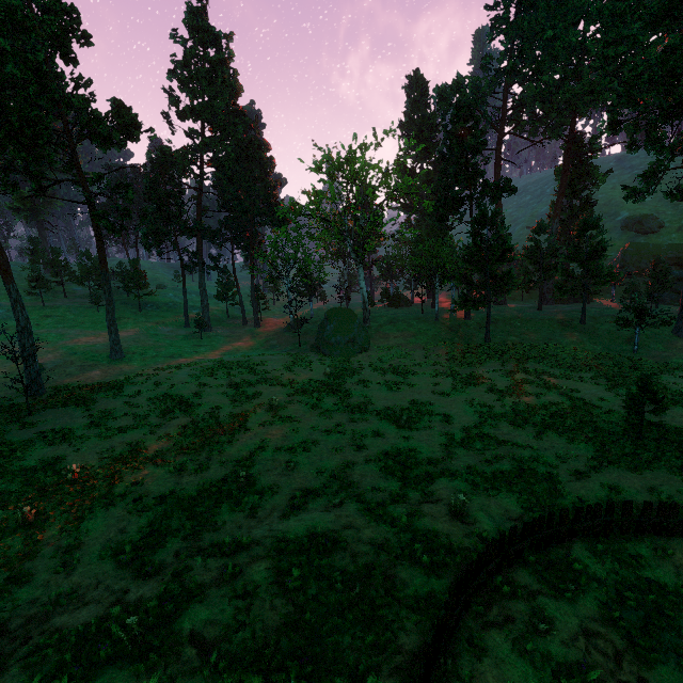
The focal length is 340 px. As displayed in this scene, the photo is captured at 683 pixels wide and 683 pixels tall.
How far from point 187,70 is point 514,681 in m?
62.3

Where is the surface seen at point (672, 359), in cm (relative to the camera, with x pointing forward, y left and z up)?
(2936, -2849, -151)

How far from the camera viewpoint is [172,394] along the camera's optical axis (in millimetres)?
26438

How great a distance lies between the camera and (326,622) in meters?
7.94

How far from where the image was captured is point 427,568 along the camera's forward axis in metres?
9.67

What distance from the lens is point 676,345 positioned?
31453 millimetres

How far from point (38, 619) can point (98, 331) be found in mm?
45430

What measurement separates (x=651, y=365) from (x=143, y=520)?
1478 inches

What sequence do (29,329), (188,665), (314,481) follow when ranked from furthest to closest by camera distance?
(29,329), (314,481), (188,665)

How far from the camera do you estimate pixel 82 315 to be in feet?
168

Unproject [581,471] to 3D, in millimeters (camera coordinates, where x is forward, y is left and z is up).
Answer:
(15328, -10754, -5820)

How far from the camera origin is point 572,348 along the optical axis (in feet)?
108

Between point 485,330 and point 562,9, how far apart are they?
40658 mm

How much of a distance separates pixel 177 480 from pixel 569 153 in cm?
6014

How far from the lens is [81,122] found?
28844mm

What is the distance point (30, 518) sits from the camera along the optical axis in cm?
1321

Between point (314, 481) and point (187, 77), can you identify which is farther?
point (187, 77)

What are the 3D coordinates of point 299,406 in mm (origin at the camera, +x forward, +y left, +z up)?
(23984, 2961, -4535)

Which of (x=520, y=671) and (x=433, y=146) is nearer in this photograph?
(x=520, y=671)

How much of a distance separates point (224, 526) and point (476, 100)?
4365 centimetres

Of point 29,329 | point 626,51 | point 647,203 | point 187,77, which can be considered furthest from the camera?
point 647,203

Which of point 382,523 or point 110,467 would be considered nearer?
point 382,523

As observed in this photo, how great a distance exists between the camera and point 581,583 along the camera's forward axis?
10148mm
